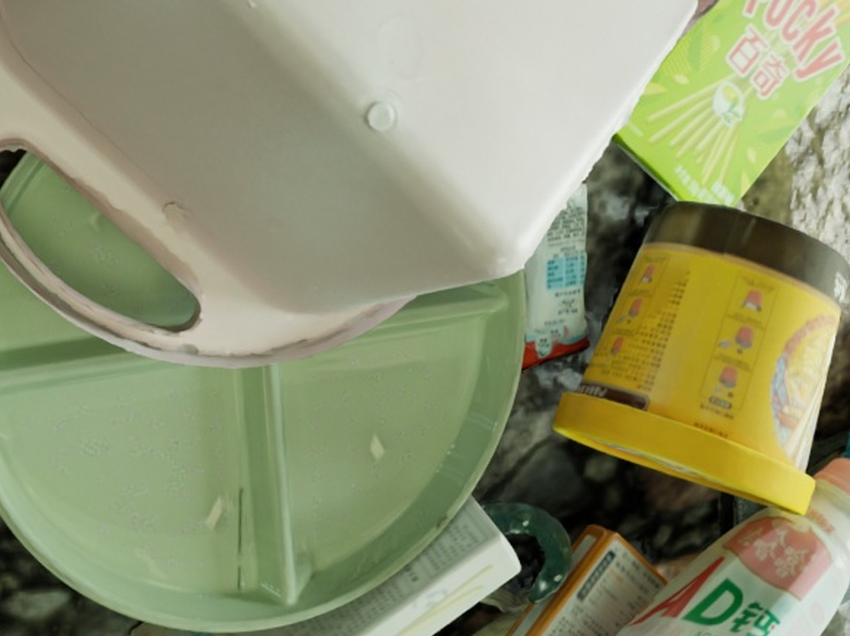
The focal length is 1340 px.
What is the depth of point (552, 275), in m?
0.593
